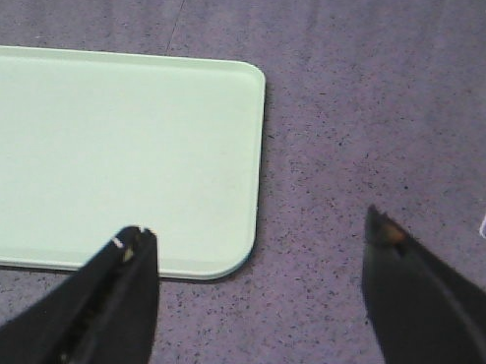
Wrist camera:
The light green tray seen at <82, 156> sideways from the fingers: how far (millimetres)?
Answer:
left 146
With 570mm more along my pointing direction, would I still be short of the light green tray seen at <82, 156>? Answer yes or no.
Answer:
No.
